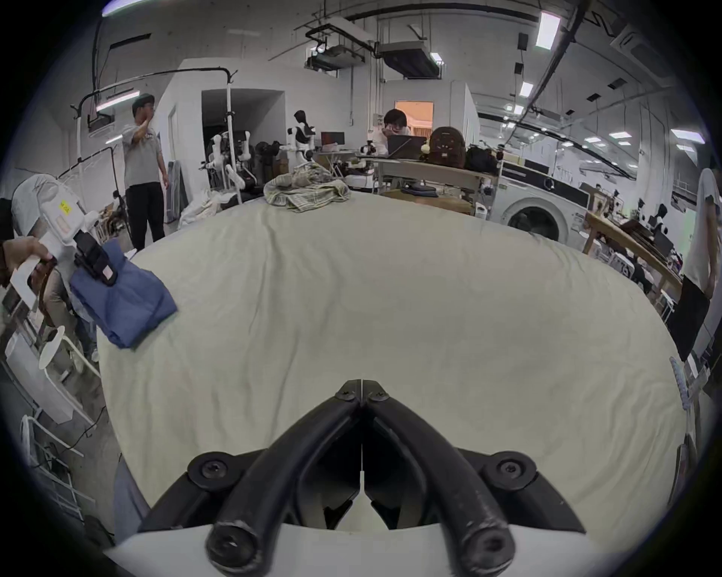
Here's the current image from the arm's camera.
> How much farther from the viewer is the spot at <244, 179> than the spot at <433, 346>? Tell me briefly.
2049 mm, approximately.
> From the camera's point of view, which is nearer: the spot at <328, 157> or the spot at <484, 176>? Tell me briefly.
Closer: the spot at <484, 176>
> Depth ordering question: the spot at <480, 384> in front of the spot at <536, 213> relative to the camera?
Yes.
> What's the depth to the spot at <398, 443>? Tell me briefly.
Estimated at 63 mm.
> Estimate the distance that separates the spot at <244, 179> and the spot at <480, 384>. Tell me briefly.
approx 3086 mm
